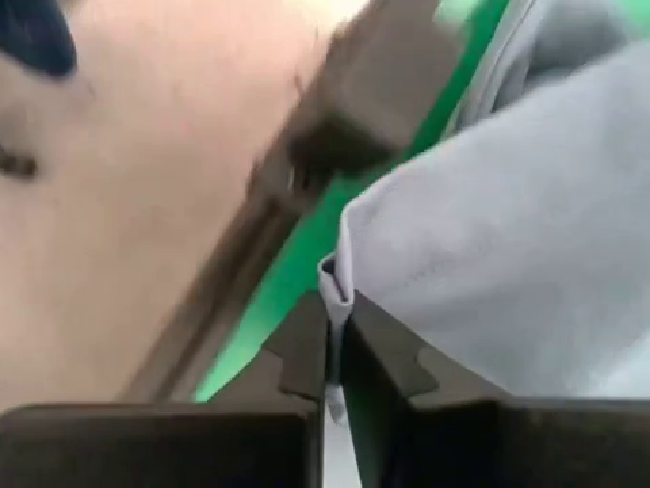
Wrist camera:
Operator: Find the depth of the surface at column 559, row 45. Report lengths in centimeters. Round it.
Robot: ~18 centimetres
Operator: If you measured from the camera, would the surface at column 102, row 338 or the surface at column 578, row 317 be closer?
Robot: the surface at column 578, row 317
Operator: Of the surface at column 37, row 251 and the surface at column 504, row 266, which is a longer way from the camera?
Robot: the surface at column 37, row 251
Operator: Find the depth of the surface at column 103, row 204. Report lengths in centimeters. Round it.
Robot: ~89 centimetres
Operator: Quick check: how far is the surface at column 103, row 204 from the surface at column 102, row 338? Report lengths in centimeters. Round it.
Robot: ~28 centimetres
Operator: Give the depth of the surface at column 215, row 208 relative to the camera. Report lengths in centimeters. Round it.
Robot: ~96 centimetres
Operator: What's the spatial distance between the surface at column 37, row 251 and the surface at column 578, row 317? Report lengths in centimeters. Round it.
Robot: ~95 centimetres
